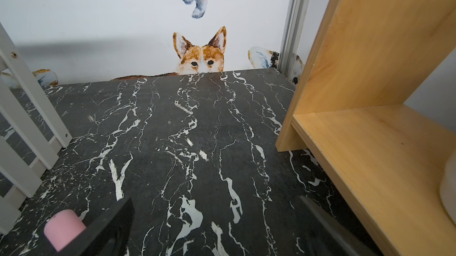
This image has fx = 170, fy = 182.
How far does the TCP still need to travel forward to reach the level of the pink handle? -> 1.5 inches
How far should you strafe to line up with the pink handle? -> 5.9 inches left
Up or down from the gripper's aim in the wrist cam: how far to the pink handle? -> 3.3 inches down
